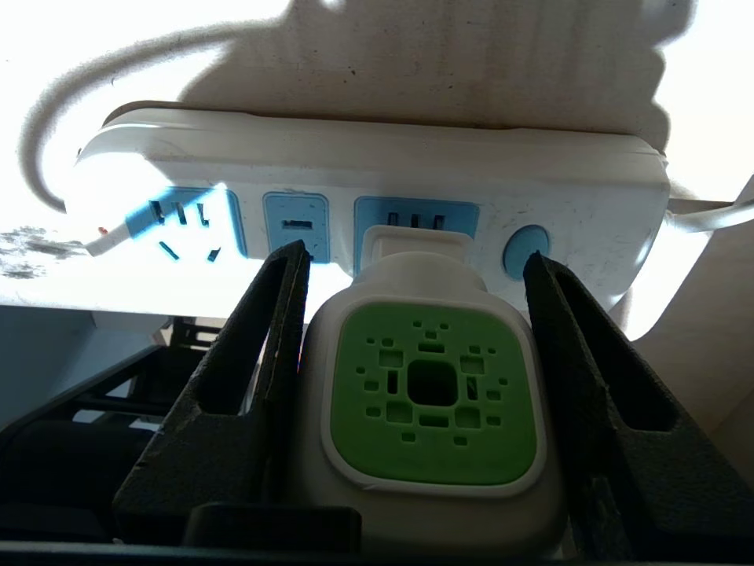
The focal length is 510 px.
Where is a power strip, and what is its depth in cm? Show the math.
Position in the image: (206, 185)
Edge pixels: (66, 205), (653, 239)
Apparent size = √((653 - 66)² + (239 - 205)²) = 588 px
Actual size ≈ 17.6 cm
Depth = focal length × actual size / apparent size = 510 × 17.6 / 588 = 15.3 cm
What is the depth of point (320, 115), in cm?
15.2
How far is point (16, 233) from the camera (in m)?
0.186
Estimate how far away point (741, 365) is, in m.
1.402
